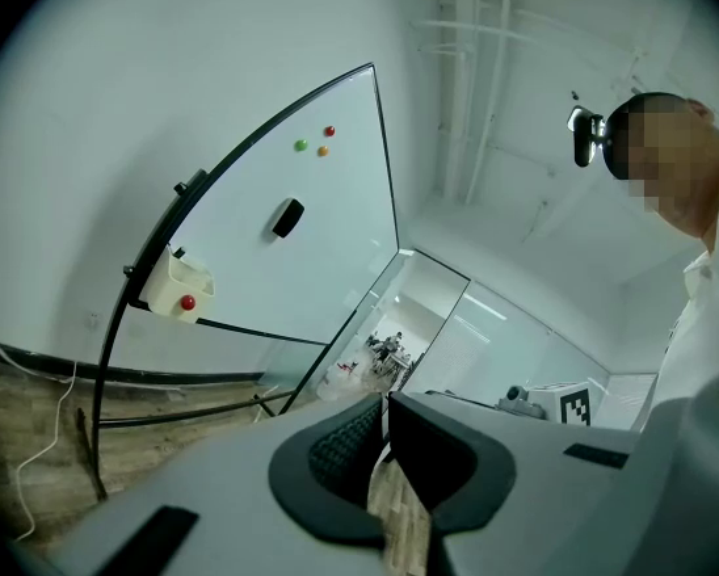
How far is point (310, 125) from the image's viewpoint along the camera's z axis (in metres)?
0.447

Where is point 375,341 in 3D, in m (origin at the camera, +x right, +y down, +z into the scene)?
(0.221, 0.744, 2.652)

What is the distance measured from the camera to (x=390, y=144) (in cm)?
159.6

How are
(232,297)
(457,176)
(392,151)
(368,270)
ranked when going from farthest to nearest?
(457,176) → (392,151) → (368,270) → (232,297)

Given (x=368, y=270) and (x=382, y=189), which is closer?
(x=382, y=189)

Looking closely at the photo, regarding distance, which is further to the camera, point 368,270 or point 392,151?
point 392,151

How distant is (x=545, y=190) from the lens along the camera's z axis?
172.5cm

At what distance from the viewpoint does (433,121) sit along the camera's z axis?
1.877 m

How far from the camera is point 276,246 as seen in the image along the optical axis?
606 millimetres

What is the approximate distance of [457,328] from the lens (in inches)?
87.23

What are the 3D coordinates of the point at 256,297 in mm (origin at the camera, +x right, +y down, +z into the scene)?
(-351, 28, 642)

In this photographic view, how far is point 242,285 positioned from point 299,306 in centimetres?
34.1

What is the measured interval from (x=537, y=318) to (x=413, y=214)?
89.29 inches

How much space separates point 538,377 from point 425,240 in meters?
2.413

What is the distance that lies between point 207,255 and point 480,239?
3025mm

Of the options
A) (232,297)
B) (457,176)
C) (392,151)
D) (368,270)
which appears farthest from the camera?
(457,176)

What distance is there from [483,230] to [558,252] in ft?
4.088

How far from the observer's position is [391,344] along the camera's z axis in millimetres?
2611

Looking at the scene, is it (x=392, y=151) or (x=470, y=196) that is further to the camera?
(x=470, y=196)

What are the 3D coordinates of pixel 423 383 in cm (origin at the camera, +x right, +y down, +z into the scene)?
(74.2, 113.8, 210.5)

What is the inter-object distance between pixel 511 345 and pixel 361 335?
1955 mm

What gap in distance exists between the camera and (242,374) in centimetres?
151.3

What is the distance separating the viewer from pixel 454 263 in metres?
2.502
